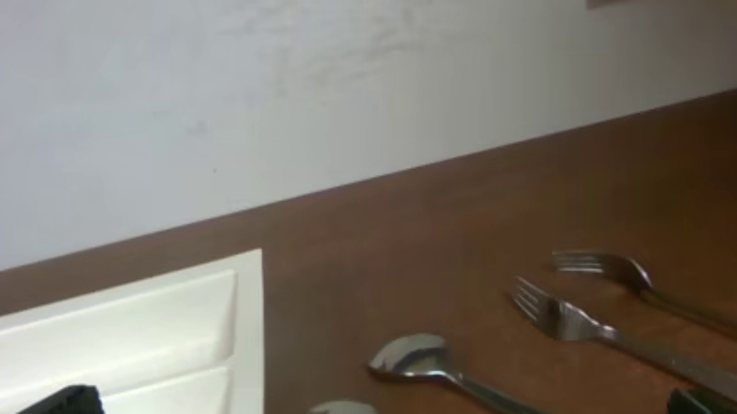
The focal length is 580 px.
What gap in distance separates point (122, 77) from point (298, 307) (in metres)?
0.295

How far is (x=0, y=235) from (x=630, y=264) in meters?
0.603

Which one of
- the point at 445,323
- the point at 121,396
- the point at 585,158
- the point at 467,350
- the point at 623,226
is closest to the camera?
the point at 121,396

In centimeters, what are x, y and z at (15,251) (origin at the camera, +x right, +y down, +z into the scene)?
(-37.5, 4.8, 62.0)

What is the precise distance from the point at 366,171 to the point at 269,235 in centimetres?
13.7

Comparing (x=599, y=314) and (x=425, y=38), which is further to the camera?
(x=425, y=38)

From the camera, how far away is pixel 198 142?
0.601m

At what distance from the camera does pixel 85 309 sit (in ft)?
1.354

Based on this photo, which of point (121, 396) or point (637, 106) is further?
point (637, 106)

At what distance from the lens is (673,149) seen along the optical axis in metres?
0.563

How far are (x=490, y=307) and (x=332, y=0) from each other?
0.336 meters

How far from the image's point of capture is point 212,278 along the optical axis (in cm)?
41.5

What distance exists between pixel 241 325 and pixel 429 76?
1.169 ft

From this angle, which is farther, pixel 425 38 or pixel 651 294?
pixel 425 38

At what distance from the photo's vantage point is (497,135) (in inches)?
25.55

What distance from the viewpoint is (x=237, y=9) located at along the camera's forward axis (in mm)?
554

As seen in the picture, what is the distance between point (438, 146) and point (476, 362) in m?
0.329

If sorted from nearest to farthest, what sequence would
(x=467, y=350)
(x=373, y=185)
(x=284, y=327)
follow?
1. (x=467, y=350)
2. (x=284, y=327)
3. (x=373, y=185)

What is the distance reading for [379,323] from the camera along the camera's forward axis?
41.4 cm

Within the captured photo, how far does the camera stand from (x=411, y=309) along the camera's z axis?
42.2 centimetres

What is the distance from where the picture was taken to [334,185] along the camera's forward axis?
2.116ft

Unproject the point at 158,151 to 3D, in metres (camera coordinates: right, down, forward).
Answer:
(-0.215, -0.057, 0.599)

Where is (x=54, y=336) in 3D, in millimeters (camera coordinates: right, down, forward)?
(-222, 91, 413)
